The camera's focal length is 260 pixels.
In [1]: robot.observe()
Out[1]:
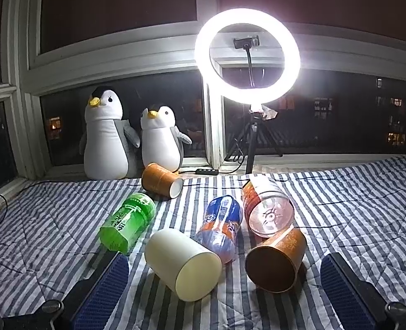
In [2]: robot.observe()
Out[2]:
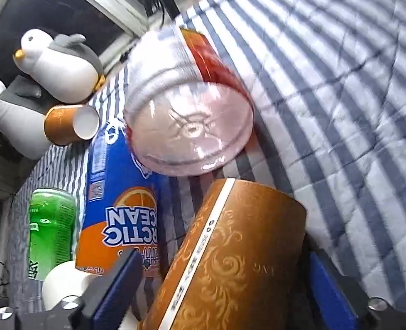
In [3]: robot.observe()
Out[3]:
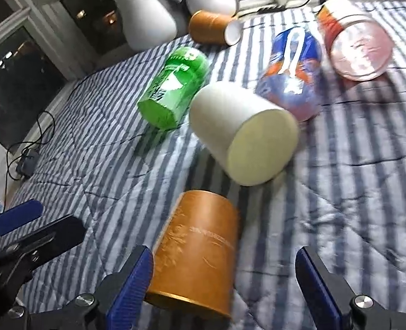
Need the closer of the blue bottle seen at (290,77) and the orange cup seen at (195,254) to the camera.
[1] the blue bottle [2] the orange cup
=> 2
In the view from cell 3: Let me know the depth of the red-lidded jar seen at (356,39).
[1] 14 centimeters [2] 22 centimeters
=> 2
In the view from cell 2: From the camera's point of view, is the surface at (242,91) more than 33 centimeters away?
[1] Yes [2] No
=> 2
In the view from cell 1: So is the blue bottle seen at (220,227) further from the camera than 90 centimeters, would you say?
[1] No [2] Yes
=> 1
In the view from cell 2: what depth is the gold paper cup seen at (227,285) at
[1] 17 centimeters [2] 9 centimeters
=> 2
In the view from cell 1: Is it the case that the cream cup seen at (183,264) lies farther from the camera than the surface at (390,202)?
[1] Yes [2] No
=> 2
